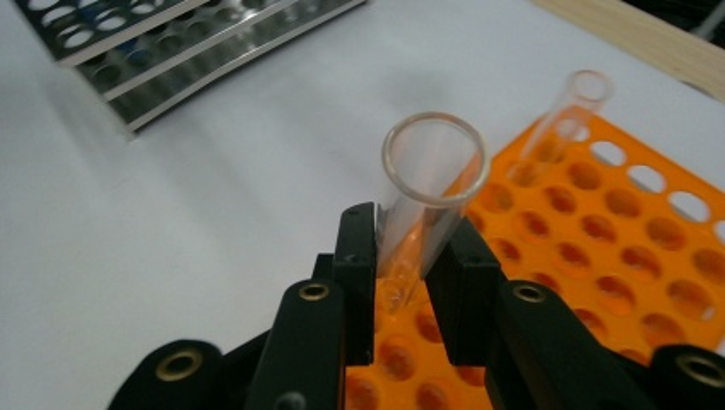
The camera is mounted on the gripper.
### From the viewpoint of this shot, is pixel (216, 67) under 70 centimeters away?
Yes.

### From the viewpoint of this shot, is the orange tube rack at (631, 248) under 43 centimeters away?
Yes.

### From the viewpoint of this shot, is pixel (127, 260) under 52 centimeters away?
Yes.

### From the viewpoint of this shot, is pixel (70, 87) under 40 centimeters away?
Yes.

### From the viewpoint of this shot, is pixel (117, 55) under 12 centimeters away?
No.

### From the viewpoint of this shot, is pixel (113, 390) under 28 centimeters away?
Yes.

